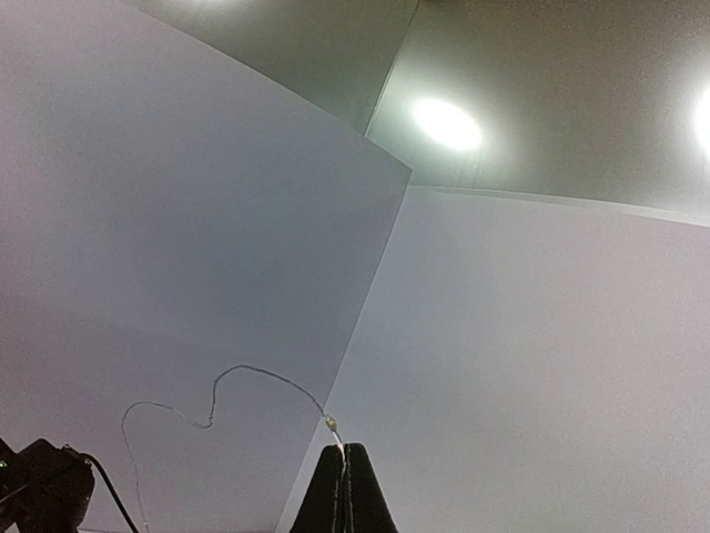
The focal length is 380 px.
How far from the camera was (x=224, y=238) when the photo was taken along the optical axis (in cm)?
62.8

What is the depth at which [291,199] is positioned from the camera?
0.685m

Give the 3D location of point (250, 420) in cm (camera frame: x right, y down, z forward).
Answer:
(-19.8, 31.1, 71.9)

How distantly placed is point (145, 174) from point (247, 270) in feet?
0.801

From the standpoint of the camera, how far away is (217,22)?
842 millimetres

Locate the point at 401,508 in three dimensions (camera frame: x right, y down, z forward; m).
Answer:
(0.096, 0.433, 0.590)

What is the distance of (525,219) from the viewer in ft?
1.953

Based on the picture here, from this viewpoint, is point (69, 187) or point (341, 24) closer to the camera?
point (69, 187)

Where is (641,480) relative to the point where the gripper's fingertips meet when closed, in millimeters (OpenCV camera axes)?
(376, 219, 239)

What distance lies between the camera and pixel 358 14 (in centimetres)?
106.2

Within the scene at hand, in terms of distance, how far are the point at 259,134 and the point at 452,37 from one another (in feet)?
2.594

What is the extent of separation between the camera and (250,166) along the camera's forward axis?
628 mm

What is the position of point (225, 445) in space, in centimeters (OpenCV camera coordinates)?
(-24.8, 36.5, 69.6)

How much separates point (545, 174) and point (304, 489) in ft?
2.843

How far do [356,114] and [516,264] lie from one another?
0.779 m

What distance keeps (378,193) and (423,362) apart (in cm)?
35.9

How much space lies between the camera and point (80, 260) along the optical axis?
1.620 feet

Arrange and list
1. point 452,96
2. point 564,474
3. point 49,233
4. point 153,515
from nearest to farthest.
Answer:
point 564,474 → point 49,233 → point 153,515 → point 452,96

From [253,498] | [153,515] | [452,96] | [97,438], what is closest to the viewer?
[97,438]

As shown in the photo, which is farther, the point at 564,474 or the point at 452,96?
the point at 452,96

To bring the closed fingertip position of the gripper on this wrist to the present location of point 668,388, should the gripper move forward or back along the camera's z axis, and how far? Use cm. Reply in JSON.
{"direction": "forward", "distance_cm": 25.7}

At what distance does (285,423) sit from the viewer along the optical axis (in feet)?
2.527

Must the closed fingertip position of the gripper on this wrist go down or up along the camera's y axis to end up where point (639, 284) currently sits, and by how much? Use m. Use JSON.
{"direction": "up", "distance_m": 0.028}

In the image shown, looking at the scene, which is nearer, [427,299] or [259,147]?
[259,147]

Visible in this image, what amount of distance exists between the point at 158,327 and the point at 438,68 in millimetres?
1012

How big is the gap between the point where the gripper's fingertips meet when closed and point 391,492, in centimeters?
64.3

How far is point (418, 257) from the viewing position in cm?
75.3
